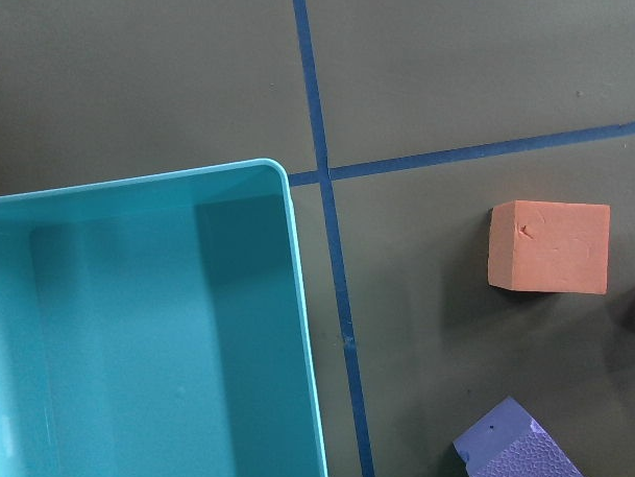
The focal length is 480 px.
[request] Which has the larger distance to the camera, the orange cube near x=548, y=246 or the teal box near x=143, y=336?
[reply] The teal box
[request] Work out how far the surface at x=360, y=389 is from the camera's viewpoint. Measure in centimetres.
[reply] 38.9cm
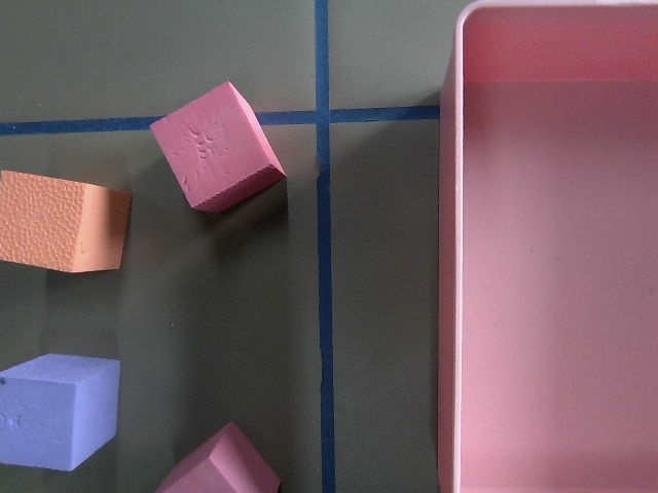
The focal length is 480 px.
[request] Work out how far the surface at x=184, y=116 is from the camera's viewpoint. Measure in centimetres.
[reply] 30.8cm
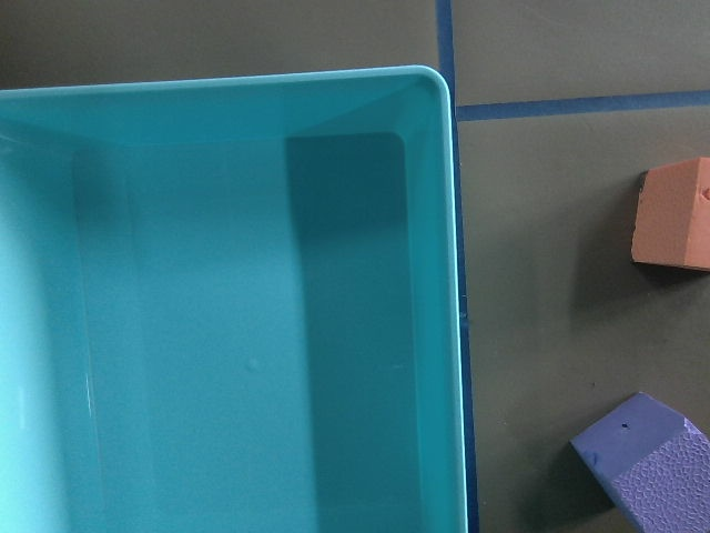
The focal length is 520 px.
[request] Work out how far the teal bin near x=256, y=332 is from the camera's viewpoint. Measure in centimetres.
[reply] 34.6cm
